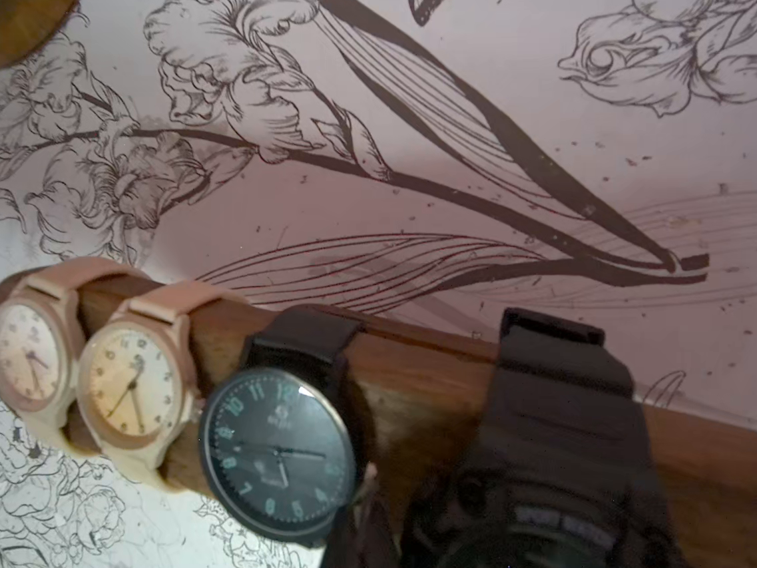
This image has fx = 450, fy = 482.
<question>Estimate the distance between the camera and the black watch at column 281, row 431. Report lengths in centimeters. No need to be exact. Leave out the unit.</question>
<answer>10</answer>
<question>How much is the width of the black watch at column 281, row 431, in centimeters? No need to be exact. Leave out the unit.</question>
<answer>4</answer>
